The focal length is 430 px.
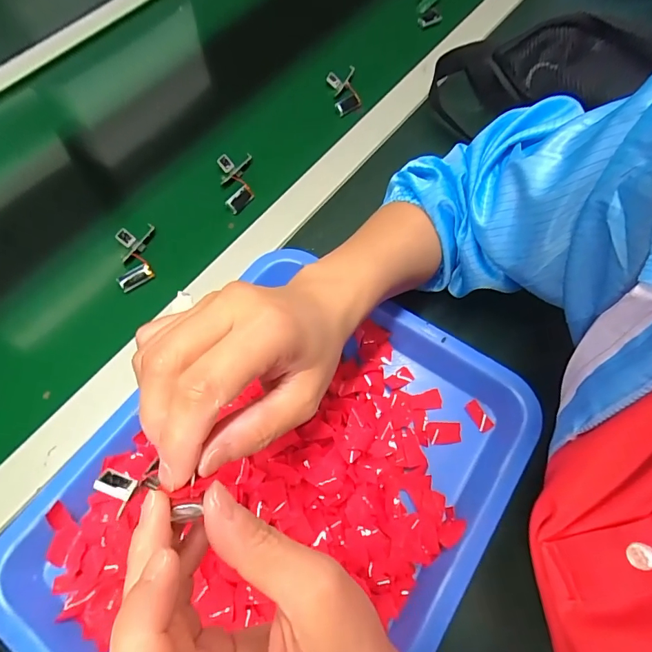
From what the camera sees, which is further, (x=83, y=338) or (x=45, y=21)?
(x=83, y=338)

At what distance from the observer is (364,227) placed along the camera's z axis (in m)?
0.316

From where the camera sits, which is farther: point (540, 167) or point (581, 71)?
point (581, 71)

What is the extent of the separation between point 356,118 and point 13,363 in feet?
4.581

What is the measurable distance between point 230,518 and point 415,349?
232 mm

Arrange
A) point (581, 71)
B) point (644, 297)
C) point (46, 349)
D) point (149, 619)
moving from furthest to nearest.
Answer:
point (46, 349) > point (581, 71) > point (644, 297) > point (149, 619)

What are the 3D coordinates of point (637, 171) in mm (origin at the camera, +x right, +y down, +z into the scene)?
(155, -77, 213)

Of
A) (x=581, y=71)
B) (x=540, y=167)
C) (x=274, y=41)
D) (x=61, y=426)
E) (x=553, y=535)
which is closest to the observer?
(x=553, y=535)

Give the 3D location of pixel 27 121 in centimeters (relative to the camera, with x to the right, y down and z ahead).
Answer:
(-70.5, -48.2, 101.0)

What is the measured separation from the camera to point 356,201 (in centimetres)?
45.7

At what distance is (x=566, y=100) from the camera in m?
0.302

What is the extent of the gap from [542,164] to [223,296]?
0.213m

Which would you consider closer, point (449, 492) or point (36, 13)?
point (449, 492)

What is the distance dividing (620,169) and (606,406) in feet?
0.403

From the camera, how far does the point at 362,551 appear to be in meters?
0.289

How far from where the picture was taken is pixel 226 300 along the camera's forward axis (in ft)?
0.591

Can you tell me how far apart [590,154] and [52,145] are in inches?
52.02

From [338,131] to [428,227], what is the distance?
28.1cm

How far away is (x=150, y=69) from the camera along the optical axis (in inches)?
36.57

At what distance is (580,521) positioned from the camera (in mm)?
223

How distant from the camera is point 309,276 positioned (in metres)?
0.247

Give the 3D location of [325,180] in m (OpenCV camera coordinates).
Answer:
(0.000, -0.156, 0.459)

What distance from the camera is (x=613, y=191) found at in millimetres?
225
